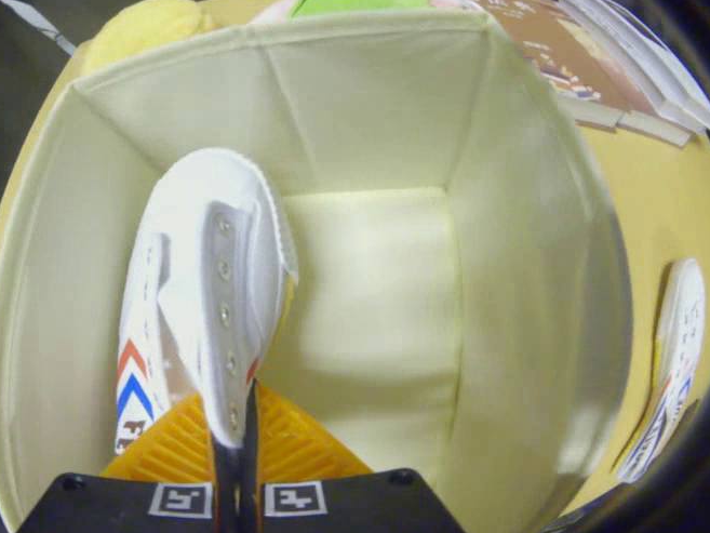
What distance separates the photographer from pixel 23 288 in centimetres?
8.7

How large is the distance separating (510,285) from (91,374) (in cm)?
19.9

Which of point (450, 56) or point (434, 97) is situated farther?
point (434, 97)

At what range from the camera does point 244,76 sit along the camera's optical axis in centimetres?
12.4

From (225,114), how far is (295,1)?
0.19 meters

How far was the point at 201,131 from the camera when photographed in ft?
0.52

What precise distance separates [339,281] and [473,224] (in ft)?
0.32

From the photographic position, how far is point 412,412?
222 millimetres

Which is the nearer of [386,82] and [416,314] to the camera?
[386,82]

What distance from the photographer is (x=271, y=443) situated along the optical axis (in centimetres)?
9.6

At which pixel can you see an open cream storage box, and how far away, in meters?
(532, 283), 0.132 meters

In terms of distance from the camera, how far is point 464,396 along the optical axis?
0.681 ft

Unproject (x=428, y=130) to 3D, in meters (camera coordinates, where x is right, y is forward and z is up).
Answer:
(0.043, 0.172, 0.079)

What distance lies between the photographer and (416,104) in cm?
14.9

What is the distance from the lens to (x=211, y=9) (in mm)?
351

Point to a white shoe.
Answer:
[208,262]

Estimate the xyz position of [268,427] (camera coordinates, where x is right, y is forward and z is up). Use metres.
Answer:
(-0.025, 0.106, -0.062)

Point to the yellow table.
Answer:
(661, 186)

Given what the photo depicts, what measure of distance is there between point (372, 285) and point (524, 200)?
0.421ft

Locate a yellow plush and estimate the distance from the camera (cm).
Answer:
(143,29), 21.9 cm

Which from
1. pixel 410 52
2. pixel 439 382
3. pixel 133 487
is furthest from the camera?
pixel 439 382
